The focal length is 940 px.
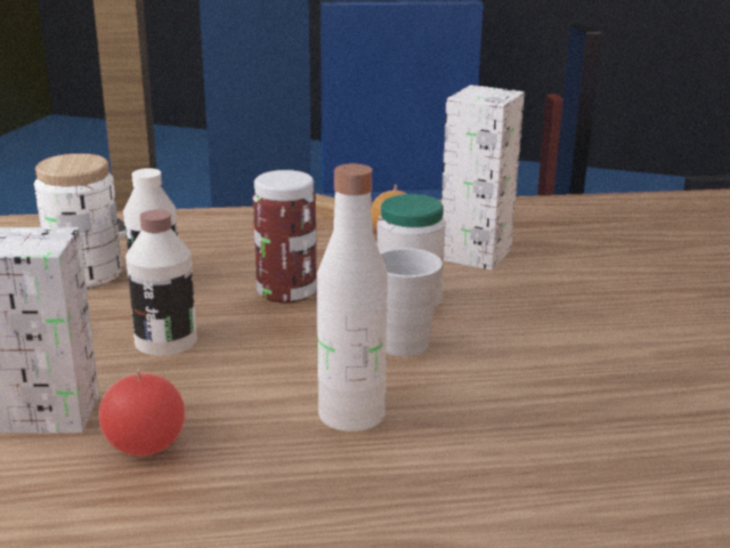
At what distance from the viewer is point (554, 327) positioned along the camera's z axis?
1.013 meters

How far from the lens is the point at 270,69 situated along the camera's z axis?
2.192 meters

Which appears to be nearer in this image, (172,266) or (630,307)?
(172,266)

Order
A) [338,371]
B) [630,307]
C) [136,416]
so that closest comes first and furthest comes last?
1. [136,416]
2. [338,371]
3. [630,307]

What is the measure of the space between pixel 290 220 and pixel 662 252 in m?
0.500

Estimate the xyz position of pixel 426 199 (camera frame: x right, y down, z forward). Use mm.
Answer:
(67, -82, 1030)

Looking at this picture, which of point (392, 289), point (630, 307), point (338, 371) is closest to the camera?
point (338, 371)

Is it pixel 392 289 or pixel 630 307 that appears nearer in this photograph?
pixel 392 289

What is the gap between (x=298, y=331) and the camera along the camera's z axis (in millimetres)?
997

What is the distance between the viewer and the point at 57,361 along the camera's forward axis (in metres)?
0.791

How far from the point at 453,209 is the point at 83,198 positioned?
16.92 inches

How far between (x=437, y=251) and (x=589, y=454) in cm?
29.9

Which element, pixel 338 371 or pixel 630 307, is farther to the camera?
pixel 630 307

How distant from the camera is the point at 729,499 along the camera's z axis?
0.747 metres

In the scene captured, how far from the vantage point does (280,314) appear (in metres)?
1.033

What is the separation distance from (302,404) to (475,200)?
379 mm

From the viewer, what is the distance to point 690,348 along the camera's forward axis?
973 mm

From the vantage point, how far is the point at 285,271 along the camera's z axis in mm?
1036

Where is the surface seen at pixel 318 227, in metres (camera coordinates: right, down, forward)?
(-0.062, -0.062, 1.269)

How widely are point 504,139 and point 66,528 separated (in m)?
0.646

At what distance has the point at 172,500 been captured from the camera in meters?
0.738

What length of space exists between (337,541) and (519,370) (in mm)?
307

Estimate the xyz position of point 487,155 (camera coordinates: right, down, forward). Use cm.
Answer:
(14.3, -13.7, 109.3)
